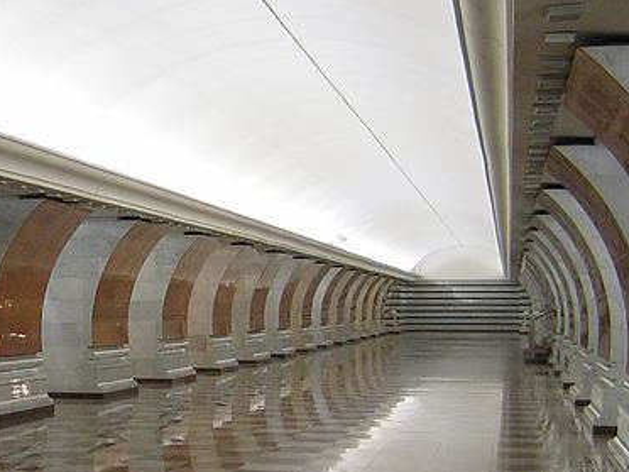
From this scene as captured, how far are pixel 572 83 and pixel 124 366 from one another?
14.9 m

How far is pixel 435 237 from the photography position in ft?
184

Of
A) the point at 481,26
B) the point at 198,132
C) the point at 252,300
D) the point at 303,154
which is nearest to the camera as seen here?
the point at 481,26

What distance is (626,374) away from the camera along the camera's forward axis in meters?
16.0

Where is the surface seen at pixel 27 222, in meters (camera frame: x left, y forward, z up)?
(4.16, 18.20, 0.21)

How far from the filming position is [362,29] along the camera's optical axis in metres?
14.8

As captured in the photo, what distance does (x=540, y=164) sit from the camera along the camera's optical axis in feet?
51.6

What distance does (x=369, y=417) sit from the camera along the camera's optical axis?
19.4 m

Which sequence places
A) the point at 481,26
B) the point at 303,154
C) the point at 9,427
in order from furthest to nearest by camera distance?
the point at 303,154 → the point at 9,427 → the point at 481,26

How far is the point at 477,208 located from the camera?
40.1 meters

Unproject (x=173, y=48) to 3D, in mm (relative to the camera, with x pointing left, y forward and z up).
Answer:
(1732, 15631, 2302)

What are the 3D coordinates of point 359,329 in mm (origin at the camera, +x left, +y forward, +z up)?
(-2007, 58394, -4239)

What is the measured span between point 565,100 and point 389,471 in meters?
4.23

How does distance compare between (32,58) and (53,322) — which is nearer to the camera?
(32,58)

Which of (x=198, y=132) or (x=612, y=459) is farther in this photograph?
(x=198, y=132)

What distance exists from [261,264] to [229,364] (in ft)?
13.7

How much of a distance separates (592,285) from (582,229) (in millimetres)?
3304

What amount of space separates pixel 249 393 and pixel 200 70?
886 cm

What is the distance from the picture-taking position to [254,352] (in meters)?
35.4

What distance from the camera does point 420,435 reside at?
1668cm

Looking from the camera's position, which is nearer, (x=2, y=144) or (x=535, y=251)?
(x=2, y=144)

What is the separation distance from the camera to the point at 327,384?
26.8m

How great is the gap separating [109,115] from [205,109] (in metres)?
2.09
